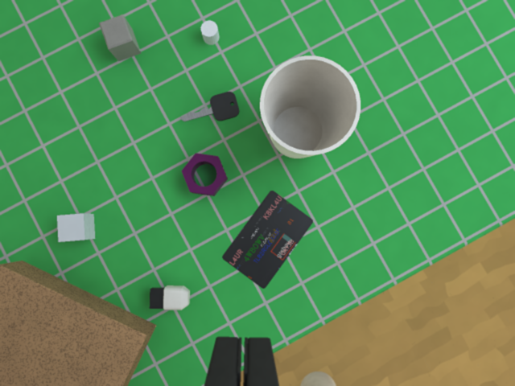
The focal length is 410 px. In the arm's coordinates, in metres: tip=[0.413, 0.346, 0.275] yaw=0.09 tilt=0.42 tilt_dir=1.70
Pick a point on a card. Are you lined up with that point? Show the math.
Card: pixel (267, 239)
Going straight down, the gripper lands at: (250, 270)
Gap right in the image ≈ 0.017 m
Gap up in the image ≈ 0.032 m
Image right, in the arm's axes = (cos(yaw), sin(yaw)) = (cos(0.09), sin(0.09)) = (0.996, 0.090)
Image up, in the arm's axes = (-sin(yaw), cos(yaw)) = (-0.090, 0.996)
Move = gap right * image right + gap up * image up = 0.017 * (0.996, 0.090) + 0.032 * (-0.090, 0.996) = (0.014, 0.033) m
Goal = tip + move = (0.413, 0.346) + (0.014, 0.033) = (0.427, 0.379) m
Length of the move = sqrt(0.014^2 + 0.033^2) = 0.036 m
Lined up (within 0.02 m)? 0.036 >= 0.02, so no
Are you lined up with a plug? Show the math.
Plug: pixel (169, 297)
Going straight down, the gripper lands at: (250, 270)
Gap right in the image ≈ -0.077 m
Gap up in the image ≈ -0.025 m
Image right, in the arm's axes = (cos(yaw), sin(yaw)) = (cos(0.09), sin(0.09)) = (0.996, 0.090)
Image up, in the arm's axes = (-sin(yaw), cos(yaw)) = (-0.090, 0.996)
Move = gap right * image right + gap up * image up = -0.077 * (0.996, 0.090) + (-0.025) * (-0.090, 0.996) = (-0.074, -0.032) m
Goal = tip + move = (0.413, 0.346) + (-0.074, -0.032) = (0.339, 0.314) m
Length of the move = sqrt((-0.074)^2 + (-0.032)^2) = 0.081 m
Lined up (within 0.02 m)? 0.081 >= 0.02, so no
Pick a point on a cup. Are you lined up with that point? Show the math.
Cup: pixel (309, 106)
Going straight down, the gripper lands at: (250, 270)
Gap right in the image ≈ 0.056 m
Gap up in the image ≈ 0.167 m
Image right, in the arm's axes = (cos(yaw), sin(yaw)) = (cos(0.09), sin(0.09)) = (0.996, 0.090)
Image up, in the arm's axes = (-sin(yaw), cos(yaw)) = (-0.090, 0.996)
Move = gap right * image right + gap up * image up = 0.056 * (0.996, 0.090) + 0.167 * (-0.090, 0.996) = (0.041, 0.171) m
Goal = tip + move = (0.413, 0.346) + (0.041, 0.171) = (0.454, 0.517) m
Length of the move = sqrt(0.041^2 + 0.171^2) = 0.176 m
Lined up (within 0.02 m)? 0.176 >= 0.02, so no
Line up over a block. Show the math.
Block: pixel (76, 227)
Going straight down, the gripper lands at: (250, 270)
Gap right in the image ≈ -0.166 m
Gap up in the image ≈ 0.040 m
Image right, in the arm's axes = (cos(yaw), sin(yaw)) = (cos(0.09), sin(0.09)) = (0.996, 0.090)
Image up, in the arm's axes = (-sin(yaw), cos(yaw)) = (-0.090, 0.996)
Move = gap right * image right + gap up * image up = -0.166 * (0.996, 0.090) + 0.040 * (-0.090, 0.996) = (-0.169, 0.025) m
Goal = tip + move = (0.413, 0.346) + (-0.169, 0.025) = (0.244, 0.371) m
Length of the move = sqrt((-0.169)^2 + 0.025^2) = 0.171 m
Lined up before moving (within 0.02 m)? 0.171 >= 0.02, so no
